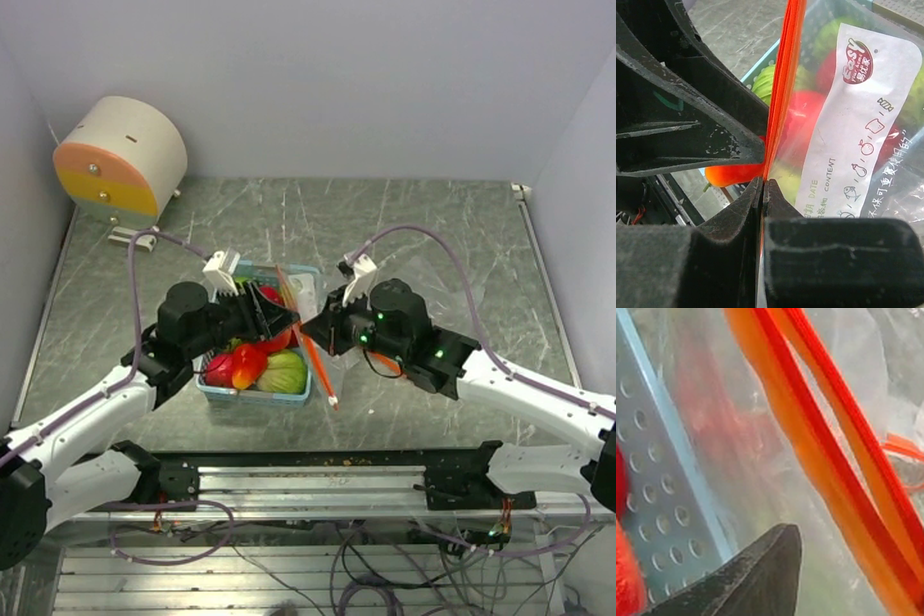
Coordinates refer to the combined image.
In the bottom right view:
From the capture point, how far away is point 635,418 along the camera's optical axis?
0.274 meters

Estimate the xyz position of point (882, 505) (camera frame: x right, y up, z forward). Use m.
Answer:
(0.027, -0.011, 0.145)

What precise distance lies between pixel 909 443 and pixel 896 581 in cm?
33.3

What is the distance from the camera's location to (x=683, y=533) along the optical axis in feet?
0.893

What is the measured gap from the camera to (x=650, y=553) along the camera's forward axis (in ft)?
0.962

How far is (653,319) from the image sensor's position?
0.377 meters

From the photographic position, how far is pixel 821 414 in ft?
0.472

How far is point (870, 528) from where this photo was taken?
0.481 ft

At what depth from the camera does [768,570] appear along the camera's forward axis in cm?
11.7

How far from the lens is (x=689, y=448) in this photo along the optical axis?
0.261 metres

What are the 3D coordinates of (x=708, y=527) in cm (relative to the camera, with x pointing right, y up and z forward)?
(-2.4, -2.7, 26.0)

